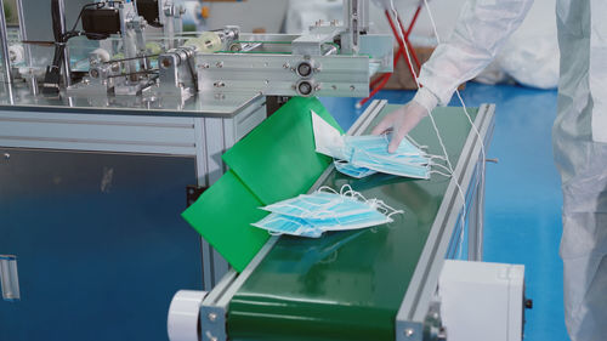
| the green plastic sheet at (260, 180) distance to camera | 1.82 m. |
| depth order point (307, 158) vs the white control box at (482, 301) - farther | Point (307, 158). |
| sensor-to-point (66, 250) distance | 2.11 m. |
| extra depth of point (584, 135) over point (413, 290) | 0.39 m. |
| distance the green plastic sheet at (260, 180) to the white control box at (482, 301) | 0.47 m. |
